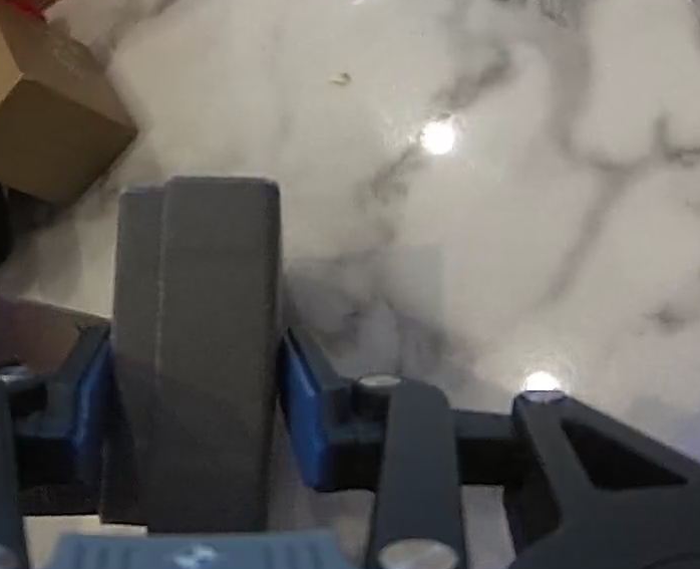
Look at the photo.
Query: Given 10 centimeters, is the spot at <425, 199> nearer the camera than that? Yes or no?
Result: no
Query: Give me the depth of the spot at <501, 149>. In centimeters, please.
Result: 21.4 centimeters
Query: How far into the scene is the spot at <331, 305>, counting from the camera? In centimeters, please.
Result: 22.9 centimeters
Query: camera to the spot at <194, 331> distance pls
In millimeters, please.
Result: 128 millimeters
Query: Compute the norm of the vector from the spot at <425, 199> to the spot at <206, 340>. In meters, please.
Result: 0.111 meters
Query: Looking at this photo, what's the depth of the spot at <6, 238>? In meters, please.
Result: 0.255 meters
